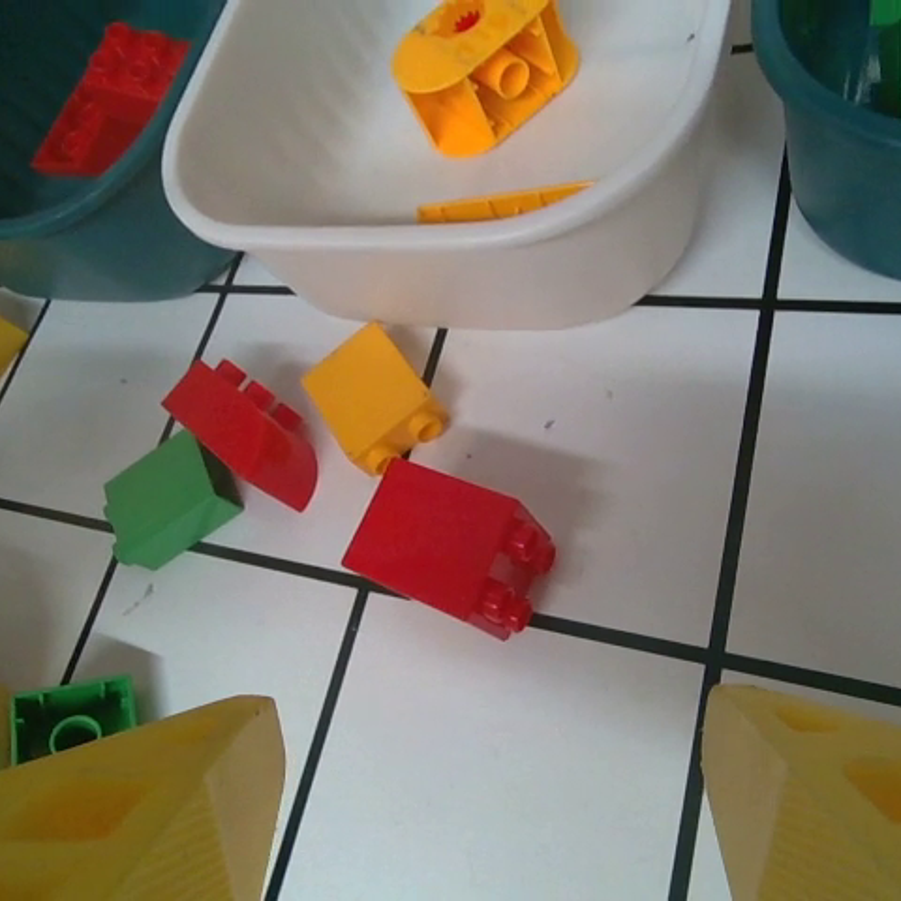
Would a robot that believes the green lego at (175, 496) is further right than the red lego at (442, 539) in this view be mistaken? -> yes
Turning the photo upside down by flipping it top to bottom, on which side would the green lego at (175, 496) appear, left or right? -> left
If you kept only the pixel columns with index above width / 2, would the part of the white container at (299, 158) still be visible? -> no
